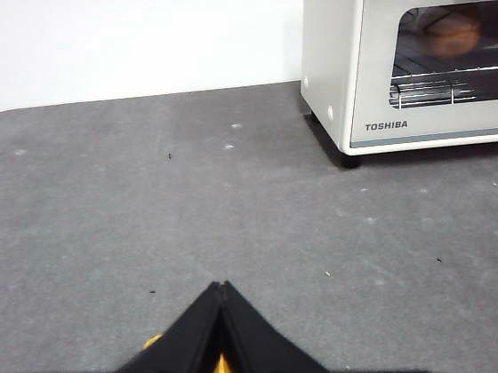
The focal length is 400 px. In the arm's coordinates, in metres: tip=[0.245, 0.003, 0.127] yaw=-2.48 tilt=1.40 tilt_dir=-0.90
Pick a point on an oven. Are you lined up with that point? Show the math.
Oven: pixel (400, 71)
Where the gripper would land if lowered straight down: below the image
Error right in the image ≈ 0.164 m
Error up in the image ≈ 0.290 m
Image right, in the arm's axes = (cos(yaw), sin(yaw)) = (cos(-2.48), sin(-2.48)) = (-0.789, -0.614)
Image up, in the arm's axes = (-sin(yaw), cos(yaw)) = (0.614, -0.789)
Move = error right × image right + error up × image up = 0.164 × (-0.789, -0.614) + 0.290 × (0.614, -0.789) = (0.049, -0.330) m
New position = tip + move = (0.245, 0.003) + (0.049, -0.330) = (0.294, -0.327) m
Distance to move = √(0.049² + (-0.330)²) = 0.334 m
Lined up (within 0.02 m)? 0.334 ≥ 0.02, so no
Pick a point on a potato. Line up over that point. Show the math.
Potato: pixel (453, 37)
Where the gripper would land if lowered straight down: below the image
Error right in the image ≈ 0.207 m
Error up in the image ≈ 0.292 m
Image right, in the arm's axes = (cos(yaw), sin(yaw)) = (cos(-2.48), sin(-2.48)) = (-0.789, -0.614)
Image up, in the arm's axes = (-sin(yaw), cos(yaw)) = (0.614, -0.789)
Move = error right × image right + error up × image up = 0.207 × (-0.789, -0.614) + 0.292 × (0.614, -0.789) = (0.016, -0.357) m
New position = tip + move = (0.245, 0.003) + (0.016, -0.357) = (0.261, -0.354) m
Distance to move = √(0.016² + (-0.357)²) = 0.357 m
Lined up before moving (within 0.02 m)? 0.357 ≥ 0.02, so no
